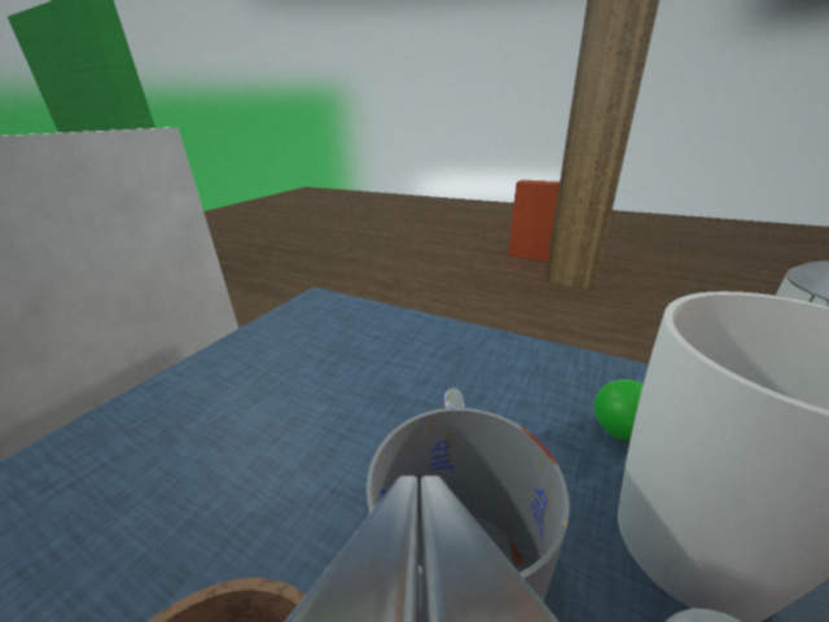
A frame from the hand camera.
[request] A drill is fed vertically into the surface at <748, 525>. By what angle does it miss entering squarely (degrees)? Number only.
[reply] 86
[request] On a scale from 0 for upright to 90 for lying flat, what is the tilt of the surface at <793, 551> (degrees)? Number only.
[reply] 4
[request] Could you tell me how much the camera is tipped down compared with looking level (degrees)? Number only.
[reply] 28
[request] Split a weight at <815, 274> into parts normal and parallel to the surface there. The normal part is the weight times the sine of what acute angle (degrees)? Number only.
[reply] 88
